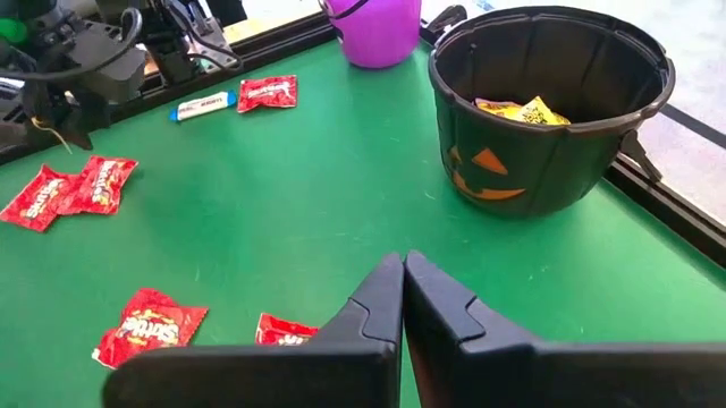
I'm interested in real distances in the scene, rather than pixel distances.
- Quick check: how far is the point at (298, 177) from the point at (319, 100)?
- 14.5 cm
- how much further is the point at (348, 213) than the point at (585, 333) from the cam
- 10.1 cm
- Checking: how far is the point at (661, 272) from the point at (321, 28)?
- 57.5 cm
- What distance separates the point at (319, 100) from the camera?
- 52.0 cm
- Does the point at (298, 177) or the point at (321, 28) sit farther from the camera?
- the point at (321, 28)
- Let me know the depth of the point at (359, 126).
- 47.6 cm
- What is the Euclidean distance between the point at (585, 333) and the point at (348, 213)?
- 23.7 cm
